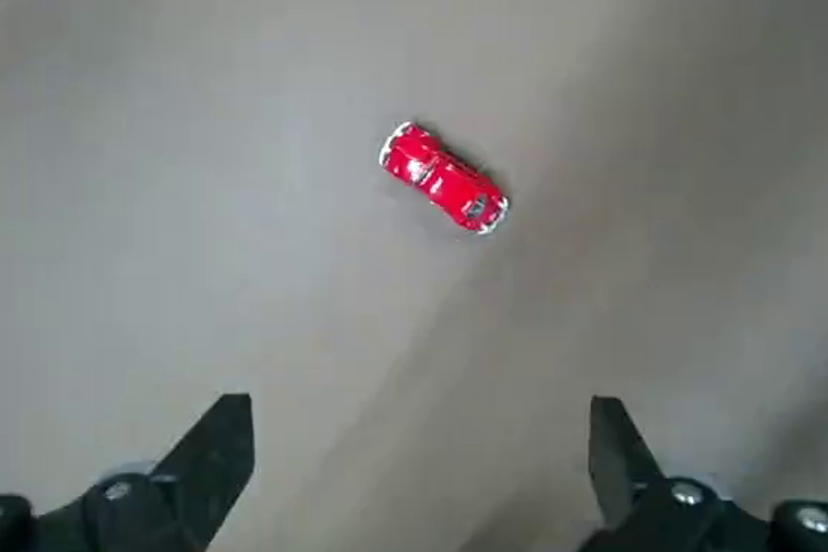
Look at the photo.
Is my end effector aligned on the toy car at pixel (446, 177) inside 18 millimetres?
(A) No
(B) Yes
A
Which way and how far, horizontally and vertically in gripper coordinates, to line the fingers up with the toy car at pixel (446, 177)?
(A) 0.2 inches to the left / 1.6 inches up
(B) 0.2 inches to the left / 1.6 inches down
A
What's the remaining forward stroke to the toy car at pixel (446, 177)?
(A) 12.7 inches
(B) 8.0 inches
A
